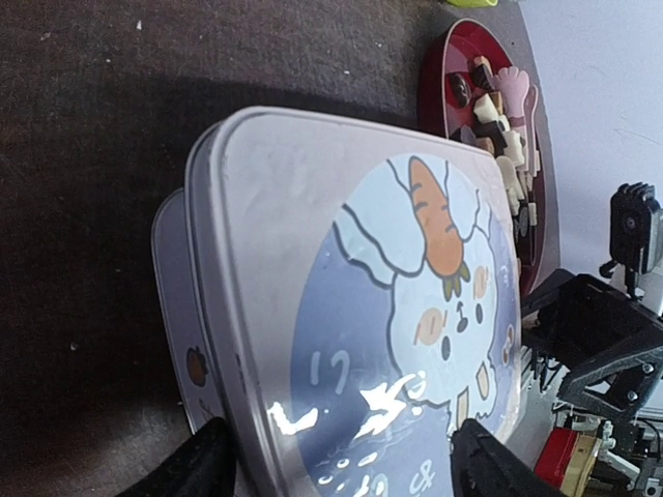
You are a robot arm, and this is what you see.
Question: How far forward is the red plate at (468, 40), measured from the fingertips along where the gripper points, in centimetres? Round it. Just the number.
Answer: 32

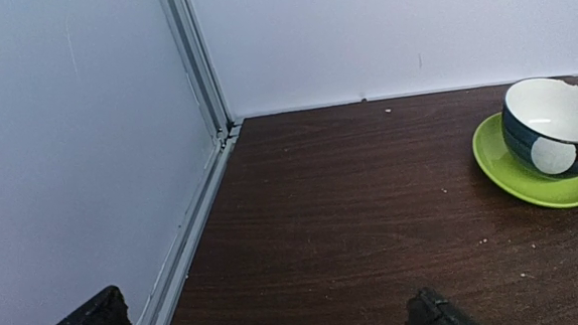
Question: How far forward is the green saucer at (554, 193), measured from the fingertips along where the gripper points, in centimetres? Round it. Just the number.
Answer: 12

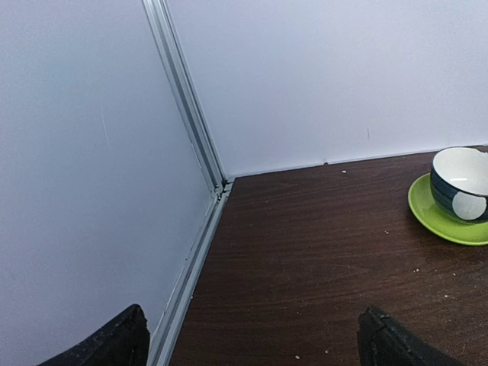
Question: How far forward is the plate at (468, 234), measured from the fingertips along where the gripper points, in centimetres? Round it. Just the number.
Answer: 12

